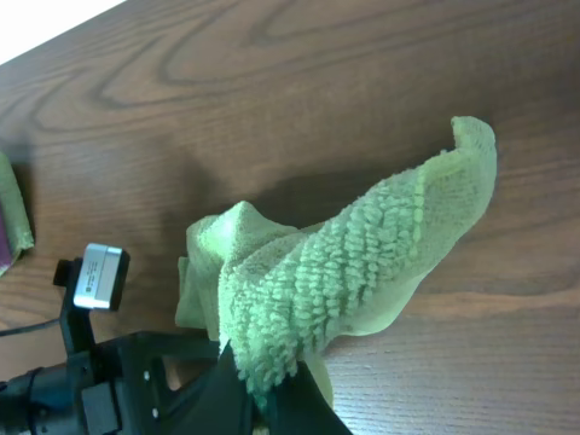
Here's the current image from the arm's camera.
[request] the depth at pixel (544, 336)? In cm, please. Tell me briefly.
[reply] Depth: 23 cm.
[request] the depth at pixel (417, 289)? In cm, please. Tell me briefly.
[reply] Depth: 26 cm.
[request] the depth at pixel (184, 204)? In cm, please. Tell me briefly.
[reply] Depth: 34 cm.
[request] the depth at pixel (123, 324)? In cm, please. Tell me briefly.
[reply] Depth: 35 cm.
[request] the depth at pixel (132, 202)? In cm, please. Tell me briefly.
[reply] Depth: 37 cm.
